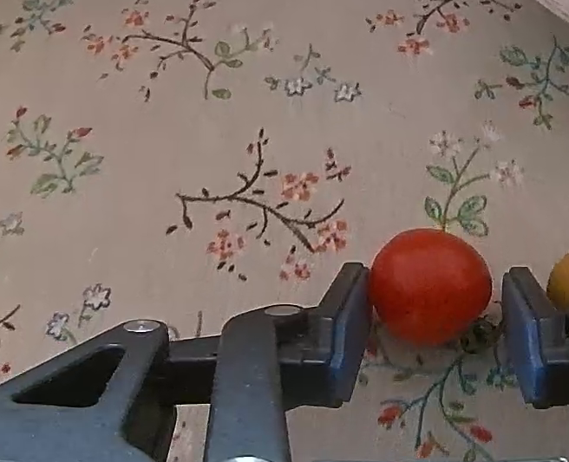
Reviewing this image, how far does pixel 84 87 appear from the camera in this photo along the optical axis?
0.800ft

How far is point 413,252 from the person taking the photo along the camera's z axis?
14.8 cm

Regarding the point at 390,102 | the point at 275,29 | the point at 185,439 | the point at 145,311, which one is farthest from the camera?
the point at 275,29

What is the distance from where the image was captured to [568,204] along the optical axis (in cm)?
17.8

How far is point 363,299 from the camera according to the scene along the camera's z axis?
5.62 inches

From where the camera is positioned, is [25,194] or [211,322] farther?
[25,194]

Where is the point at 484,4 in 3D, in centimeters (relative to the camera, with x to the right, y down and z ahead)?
(7.4, -8.6, 22.7)

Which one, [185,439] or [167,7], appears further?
[167,7]

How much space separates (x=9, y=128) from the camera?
24.0 cm

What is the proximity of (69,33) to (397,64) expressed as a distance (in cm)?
14.5

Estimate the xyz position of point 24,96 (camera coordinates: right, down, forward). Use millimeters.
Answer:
(-109, -50, 248)

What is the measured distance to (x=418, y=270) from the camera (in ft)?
0.475

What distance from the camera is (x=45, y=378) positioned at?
0.285ft

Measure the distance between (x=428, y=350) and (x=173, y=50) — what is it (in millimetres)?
150

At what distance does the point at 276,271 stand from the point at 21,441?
0.124 m

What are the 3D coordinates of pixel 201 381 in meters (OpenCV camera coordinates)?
(-0.014, 0.025, 0.105)

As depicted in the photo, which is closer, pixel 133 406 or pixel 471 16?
pixel 133 406

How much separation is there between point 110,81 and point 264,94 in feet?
0.214

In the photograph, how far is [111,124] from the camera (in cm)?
23.1

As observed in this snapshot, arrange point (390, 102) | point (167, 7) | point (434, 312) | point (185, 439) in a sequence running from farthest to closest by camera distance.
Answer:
point (167, 7) > point (390, 102) > point (185, 439) > point (434, 312)

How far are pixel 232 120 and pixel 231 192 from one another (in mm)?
30

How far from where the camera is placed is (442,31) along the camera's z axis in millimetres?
223

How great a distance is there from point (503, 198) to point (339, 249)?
0.051 meters
